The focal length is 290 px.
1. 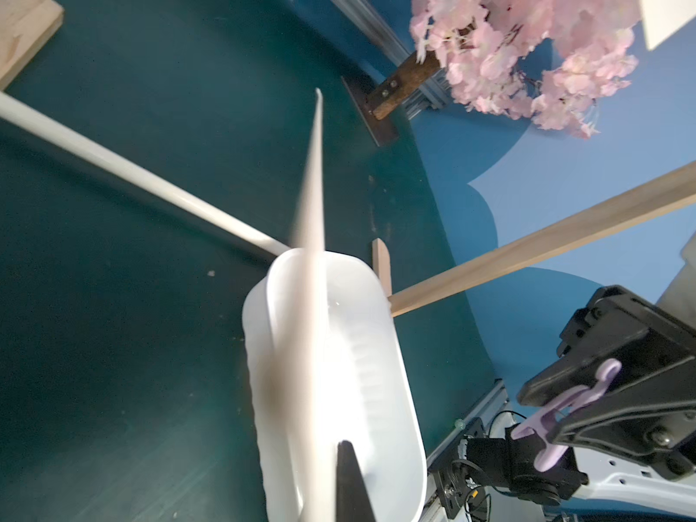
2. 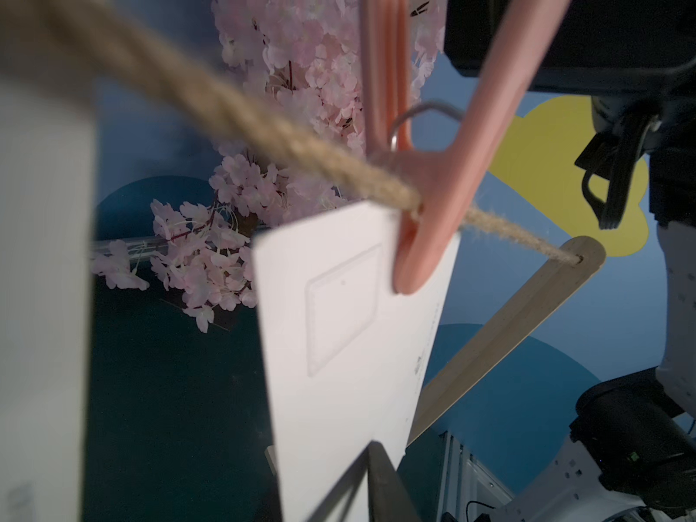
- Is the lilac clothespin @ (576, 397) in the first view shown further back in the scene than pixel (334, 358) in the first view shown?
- Nope.
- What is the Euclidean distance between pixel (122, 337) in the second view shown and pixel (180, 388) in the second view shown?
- 4.6 in.
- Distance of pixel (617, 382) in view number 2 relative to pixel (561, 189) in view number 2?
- 13.6 in.
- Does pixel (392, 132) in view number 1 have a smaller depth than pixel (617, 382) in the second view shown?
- Nope.
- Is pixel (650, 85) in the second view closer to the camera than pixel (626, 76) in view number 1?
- Yep.
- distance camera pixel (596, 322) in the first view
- 7.5 in.
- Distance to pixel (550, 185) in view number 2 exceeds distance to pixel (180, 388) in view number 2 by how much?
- 5.0 in.
